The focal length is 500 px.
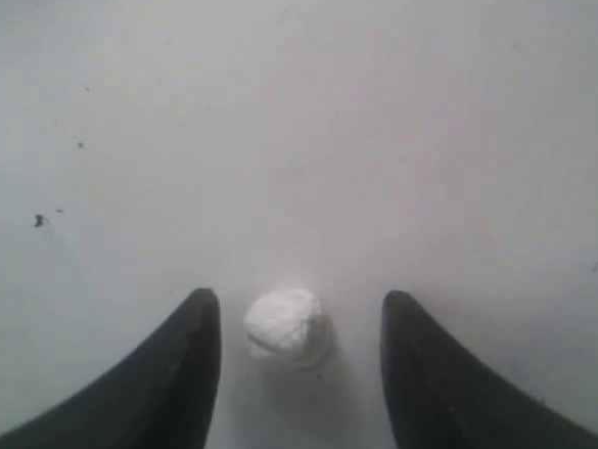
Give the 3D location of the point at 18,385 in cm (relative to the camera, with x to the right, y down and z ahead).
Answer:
(-7.7, 4.4, 14.3)

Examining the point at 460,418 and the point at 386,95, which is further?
the point at 386,95

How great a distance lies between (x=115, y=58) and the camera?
129mm

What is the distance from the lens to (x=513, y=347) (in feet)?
0.408

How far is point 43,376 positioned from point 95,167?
0.196 feet

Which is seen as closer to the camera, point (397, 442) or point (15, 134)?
point (397, 442)

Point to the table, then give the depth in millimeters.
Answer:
(433, 124), 121 millimeters

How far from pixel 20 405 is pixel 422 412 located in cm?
11.3

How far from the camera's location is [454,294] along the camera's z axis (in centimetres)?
12.5

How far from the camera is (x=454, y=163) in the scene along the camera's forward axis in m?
0.121

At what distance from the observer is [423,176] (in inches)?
4.81

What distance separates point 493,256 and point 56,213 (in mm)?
113

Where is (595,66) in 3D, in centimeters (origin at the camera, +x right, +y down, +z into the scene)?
(6.8, -3.6, 11.4)

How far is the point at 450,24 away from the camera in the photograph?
117 mm

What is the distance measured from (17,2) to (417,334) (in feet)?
0.423

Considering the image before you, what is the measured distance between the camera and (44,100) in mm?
133

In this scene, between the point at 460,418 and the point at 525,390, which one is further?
the point at 525,390

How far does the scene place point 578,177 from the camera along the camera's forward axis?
0.118 meters
